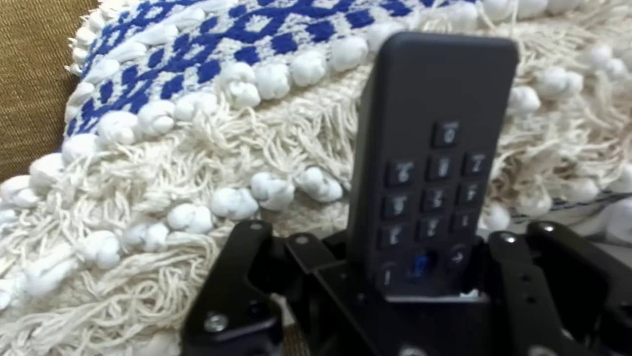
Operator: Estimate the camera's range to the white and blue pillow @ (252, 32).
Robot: approximately 21.1 cm
